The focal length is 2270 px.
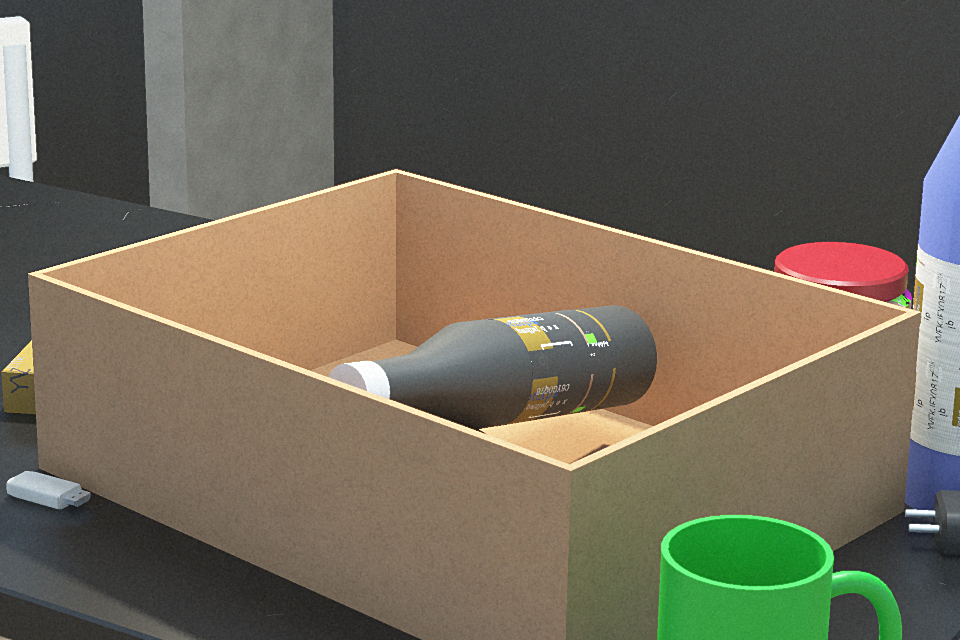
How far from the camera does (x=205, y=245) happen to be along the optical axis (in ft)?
4.515

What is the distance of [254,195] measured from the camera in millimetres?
3330

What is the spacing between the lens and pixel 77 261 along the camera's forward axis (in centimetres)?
130.7

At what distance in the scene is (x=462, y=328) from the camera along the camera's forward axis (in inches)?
48.72

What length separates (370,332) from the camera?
150.8 cm

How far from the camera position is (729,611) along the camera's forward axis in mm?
961

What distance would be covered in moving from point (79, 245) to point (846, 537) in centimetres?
71.5

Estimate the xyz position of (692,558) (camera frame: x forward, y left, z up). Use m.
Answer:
(1.022, -0.096, -0.107)

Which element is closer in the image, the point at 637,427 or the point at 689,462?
the point at 689,462

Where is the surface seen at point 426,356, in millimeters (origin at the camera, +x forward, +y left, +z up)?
(1213, 29, -20)

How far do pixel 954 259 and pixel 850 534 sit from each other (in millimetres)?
161

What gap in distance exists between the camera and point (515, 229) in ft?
4.690

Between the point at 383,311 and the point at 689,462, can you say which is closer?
the point at 689,462

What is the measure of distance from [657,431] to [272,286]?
1.363 ft

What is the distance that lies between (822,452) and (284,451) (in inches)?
11.18

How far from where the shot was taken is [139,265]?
1.340 metres

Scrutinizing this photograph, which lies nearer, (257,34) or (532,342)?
(532,342)

